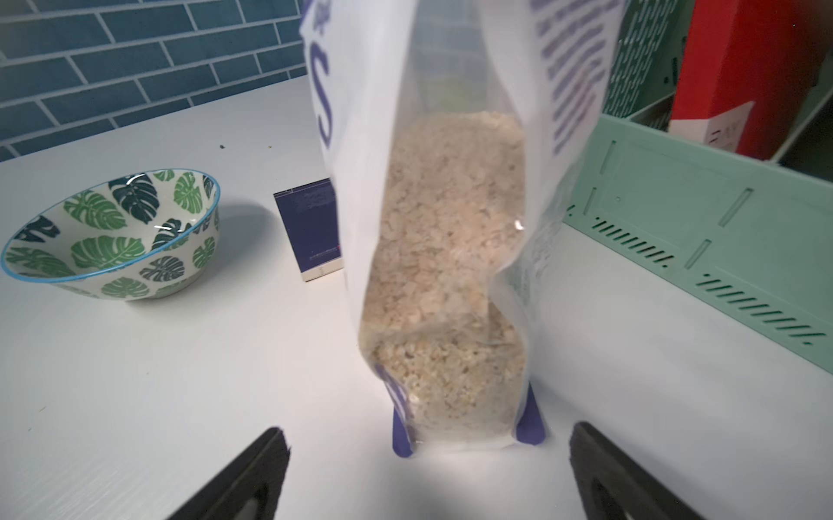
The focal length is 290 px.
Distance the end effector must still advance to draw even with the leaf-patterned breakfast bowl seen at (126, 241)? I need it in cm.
Looks like 16.2 centimeters.
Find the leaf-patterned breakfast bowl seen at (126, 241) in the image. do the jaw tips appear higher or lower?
In the image, the jaw tips appear lower than the leaf-patterned breakfast bowl seen at (126, 241).
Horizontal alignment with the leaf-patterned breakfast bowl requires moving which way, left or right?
Looks like left.
